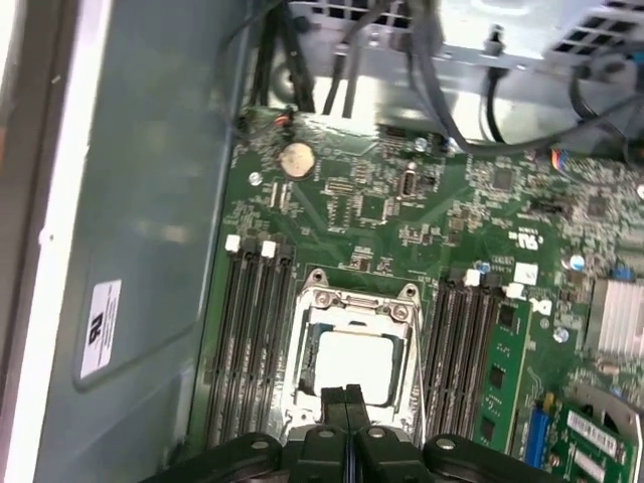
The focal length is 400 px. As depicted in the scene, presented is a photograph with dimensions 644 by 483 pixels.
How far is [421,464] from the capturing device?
90mm

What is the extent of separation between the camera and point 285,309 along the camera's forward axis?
0.779 feet

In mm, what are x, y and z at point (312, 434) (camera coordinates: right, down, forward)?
(-2, 53, 112)

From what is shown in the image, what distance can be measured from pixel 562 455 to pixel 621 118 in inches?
7.76

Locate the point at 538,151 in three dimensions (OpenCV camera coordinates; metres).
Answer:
(0.131, -0.056, 0.236)

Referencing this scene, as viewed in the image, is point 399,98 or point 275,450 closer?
point 275,450

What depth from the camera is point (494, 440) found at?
0.212 meters

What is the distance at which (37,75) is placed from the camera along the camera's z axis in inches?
3.52

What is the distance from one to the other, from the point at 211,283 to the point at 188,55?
12.6cm

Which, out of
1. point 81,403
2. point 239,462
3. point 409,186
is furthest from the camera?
point 409,186

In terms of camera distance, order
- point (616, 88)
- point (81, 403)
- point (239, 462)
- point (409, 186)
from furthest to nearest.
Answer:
1. point (616, 88)
2. point (409, 186)
3. point (81, 403)
4. point (239, 462)

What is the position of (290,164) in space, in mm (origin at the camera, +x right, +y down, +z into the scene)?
(-17, -47, 234)

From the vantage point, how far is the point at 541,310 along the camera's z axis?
0.235 meters

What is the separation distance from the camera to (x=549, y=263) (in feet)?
0.773

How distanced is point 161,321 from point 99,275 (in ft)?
0.199

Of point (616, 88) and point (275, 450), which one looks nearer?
point (275, 450)

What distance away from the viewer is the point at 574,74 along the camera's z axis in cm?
22.7

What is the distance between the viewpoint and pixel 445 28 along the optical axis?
6.19 inches

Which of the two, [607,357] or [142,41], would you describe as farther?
[607,357]

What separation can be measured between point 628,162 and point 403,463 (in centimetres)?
23.7

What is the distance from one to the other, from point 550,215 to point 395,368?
129 millimetres

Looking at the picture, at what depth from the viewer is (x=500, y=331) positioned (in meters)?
0.222

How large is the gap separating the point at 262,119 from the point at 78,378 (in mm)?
171
